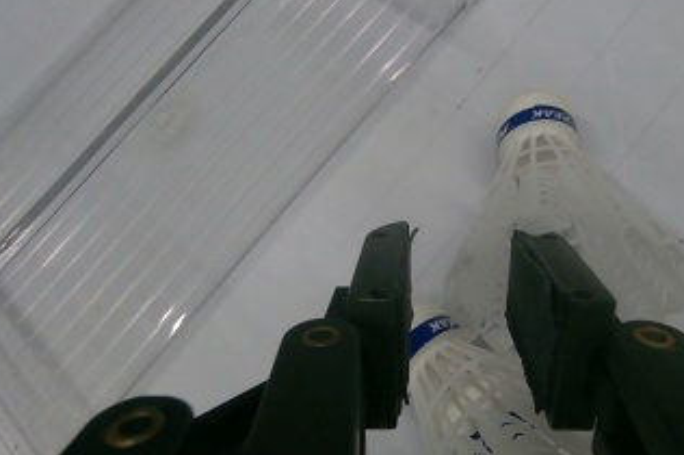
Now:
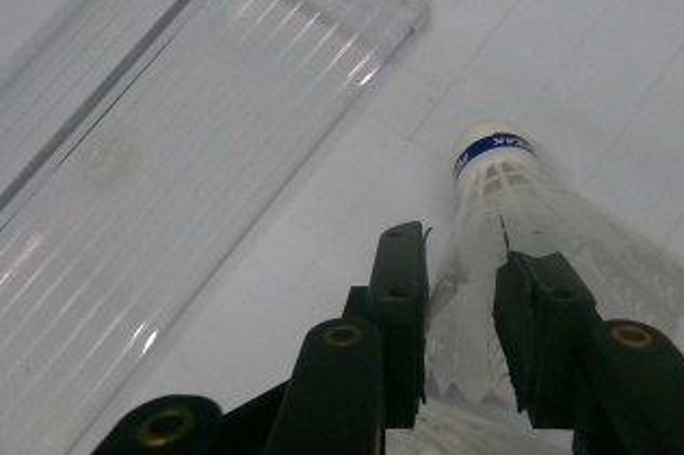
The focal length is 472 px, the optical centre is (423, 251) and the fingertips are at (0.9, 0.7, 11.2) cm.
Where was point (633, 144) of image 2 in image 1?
[674, 118]
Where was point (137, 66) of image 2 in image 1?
[204, 37]
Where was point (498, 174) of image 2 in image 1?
[531, 148]
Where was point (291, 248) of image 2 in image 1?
[341, 206]
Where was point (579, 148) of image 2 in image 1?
[620, 120]
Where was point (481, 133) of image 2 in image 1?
[523, 104]
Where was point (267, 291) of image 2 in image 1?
[318, 246]
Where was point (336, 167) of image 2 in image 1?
[386, 133]
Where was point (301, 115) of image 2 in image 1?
[355, 84]
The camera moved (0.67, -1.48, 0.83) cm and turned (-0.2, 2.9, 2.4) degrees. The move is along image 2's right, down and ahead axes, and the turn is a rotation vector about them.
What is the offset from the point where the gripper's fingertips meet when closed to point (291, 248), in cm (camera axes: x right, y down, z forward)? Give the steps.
Match in image 1: (341, 206)
Lens distortion: small
Corrected for the turn = (341, 206) rotated by (0.2, -2.9, -2.4) degrees = (314, 208)
Shift in y = 208 − 248 = -40 px
Pixels from centre = 208 − 251 = -43 px
Depth = (focal length × move down − pixels from centre × move ahead) / shift = (472 × (-1.48) − (-43) × 0.83) / (-40) = (-698.56 − (-35.69)) / (-40) = -662.87 / (-40) = 16.6 cm
Right of the camera = (x − centre x) × depth / focal length = (291 − 423) × 16.6 / 472 = -4.6 cm
Down from the camera = (y − centre y) × depth / focal length = (248 − 251) × 16.6 / 472 = -0.1 cm
From the fingertips = (right, down, depth) − fingertips = (-4.6, -0.1, 16.6) − (0.9, 0.7, 11.2) = (-5.5, -0.8, 5.4) cm
Would closing now pinch that exact spot? no
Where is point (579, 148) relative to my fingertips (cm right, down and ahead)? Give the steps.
Match in image 1: (620, 120)
Lens distortion: small
Corrected for the turn = (620, 120) rotated by (0.2, -2.9, -2.4) degrees = (587, 113)
Shift in y = 113 − 148 = -35 px
Pixels from centre = 113 − 251 = -138 px
Depth = (focal length × move down − pixels from centre × move ahead) / shift = (472 × (-1.48) − (-138) × 0.83) / (-35) = (-698.56 − (-114.54)) / (-35) = -584.02 / (-35) = 16.7 cm
Right of the camera = (x − centre x) × depth / focal length = (579 − 423) × 16.7 / 472 = 5.5 cm
Down from the camera = (y − centre y) × depth / focal length = (148 − 251) × 16.7 / 472 = -3.6 cm
From the fingertips = (right, down, depth) − fingertips = (5.5, -3.6, 16.7) − (0.9, 0.7, 11.2) = (4.6, -4.3, 5.5) cm
Would closing now pinch that exact spot? no
